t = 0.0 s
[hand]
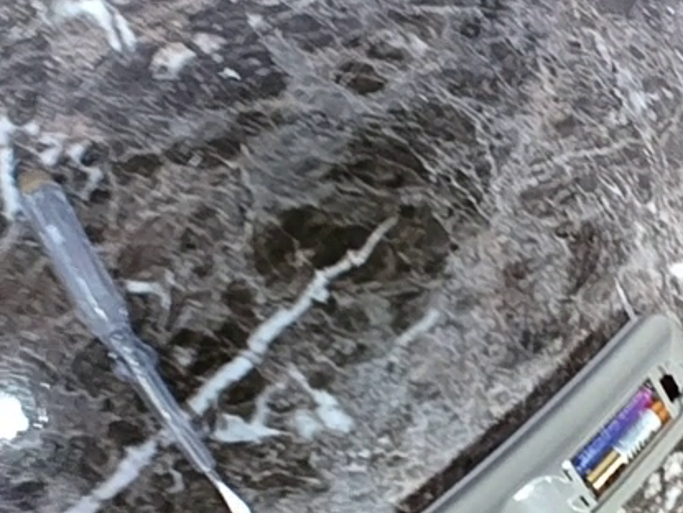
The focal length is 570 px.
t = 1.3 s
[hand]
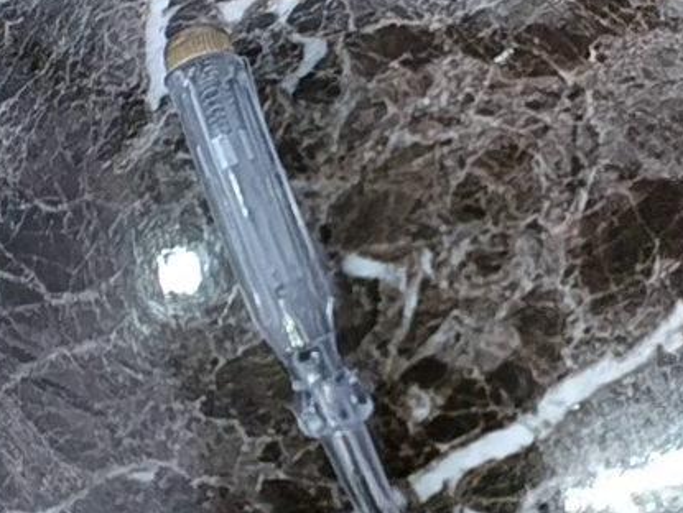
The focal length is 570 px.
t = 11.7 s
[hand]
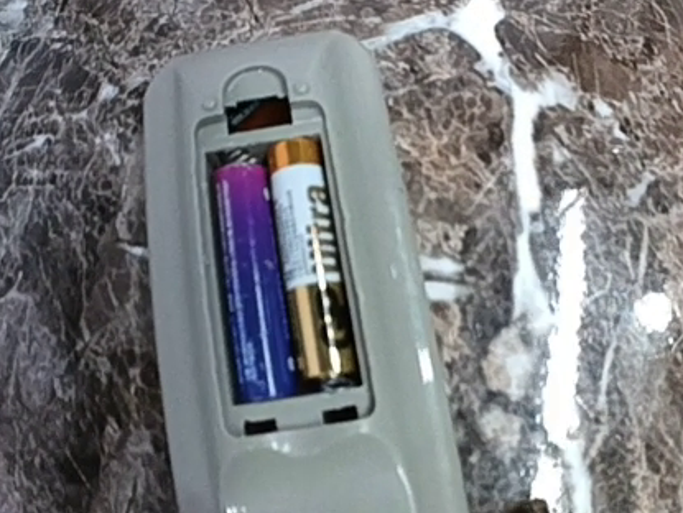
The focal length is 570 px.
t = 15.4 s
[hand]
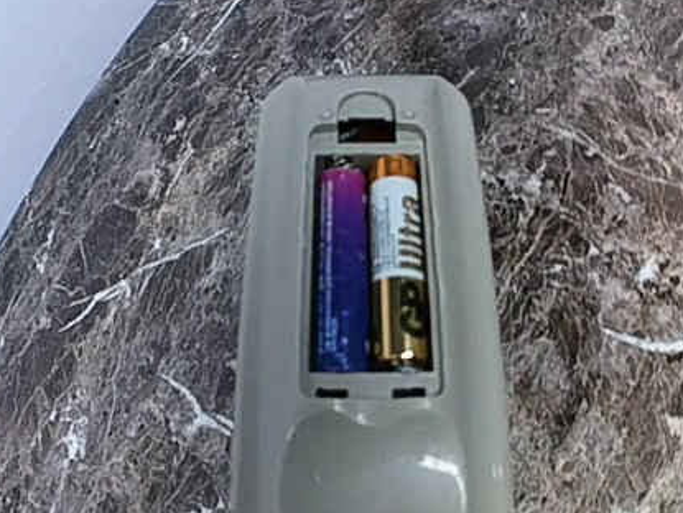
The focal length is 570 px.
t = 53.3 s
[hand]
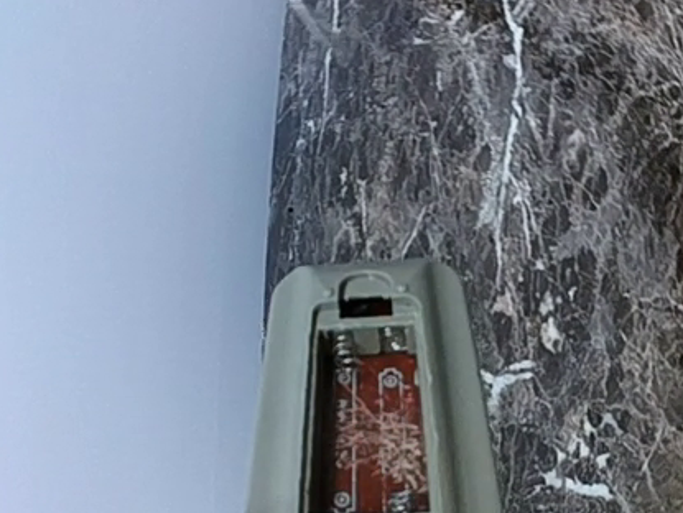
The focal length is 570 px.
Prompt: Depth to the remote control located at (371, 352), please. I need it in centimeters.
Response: ~12.1 cm.

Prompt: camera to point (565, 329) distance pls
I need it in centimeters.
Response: ~23.9 cm.

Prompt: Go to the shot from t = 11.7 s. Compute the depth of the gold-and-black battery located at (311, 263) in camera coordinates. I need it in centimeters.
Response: ~9.4 cm.

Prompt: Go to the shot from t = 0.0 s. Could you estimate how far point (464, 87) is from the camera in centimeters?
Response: ~21.1 cm.

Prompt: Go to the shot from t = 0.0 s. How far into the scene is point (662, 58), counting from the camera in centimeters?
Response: ~24.1 cm.

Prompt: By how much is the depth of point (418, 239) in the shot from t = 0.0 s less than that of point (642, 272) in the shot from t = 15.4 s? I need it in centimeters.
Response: 6.2 cm.

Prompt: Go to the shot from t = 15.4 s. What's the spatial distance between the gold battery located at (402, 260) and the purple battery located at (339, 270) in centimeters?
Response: ~1.2 cm.

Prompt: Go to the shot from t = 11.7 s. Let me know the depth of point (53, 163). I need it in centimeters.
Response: ~12.3 cm.

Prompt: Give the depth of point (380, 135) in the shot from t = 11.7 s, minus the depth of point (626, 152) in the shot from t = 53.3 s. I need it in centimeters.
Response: -11.9 cm.

